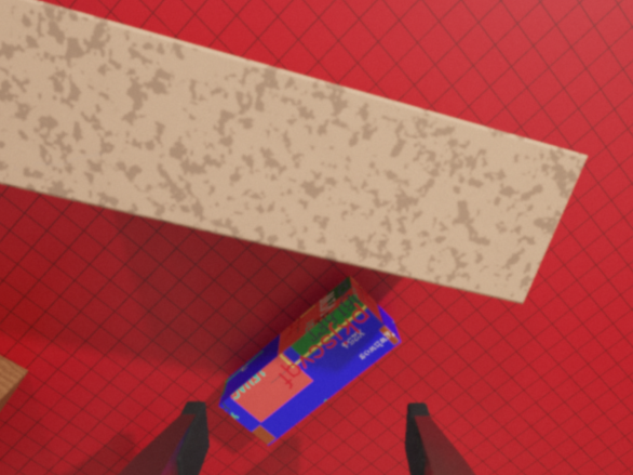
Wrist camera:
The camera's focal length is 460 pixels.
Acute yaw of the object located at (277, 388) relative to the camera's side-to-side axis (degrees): 43
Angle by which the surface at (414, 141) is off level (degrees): 0
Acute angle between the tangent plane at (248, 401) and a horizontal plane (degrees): 0
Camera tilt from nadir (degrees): 18
